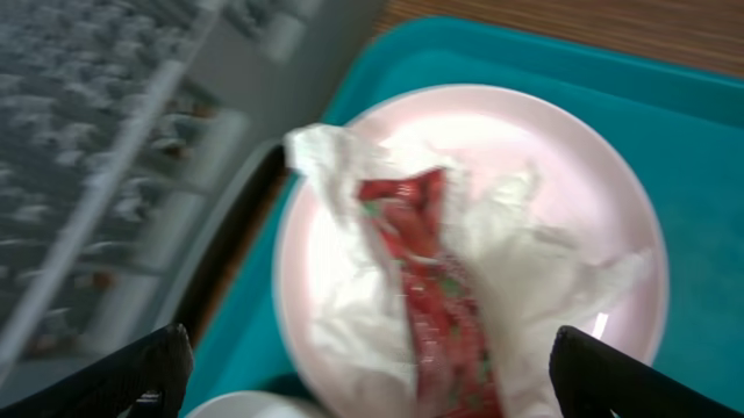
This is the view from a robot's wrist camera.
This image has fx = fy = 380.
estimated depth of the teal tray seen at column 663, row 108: 0.18 m
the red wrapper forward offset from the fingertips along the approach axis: 0.03 m
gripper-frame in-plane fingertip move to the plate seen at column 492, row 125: 0.06 m to the right, 0.03 m up
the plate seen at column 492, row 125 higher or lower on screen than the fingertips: higher
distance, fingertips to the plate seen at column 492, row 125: 0.14 m
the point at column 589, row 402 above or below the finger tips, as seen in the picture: below
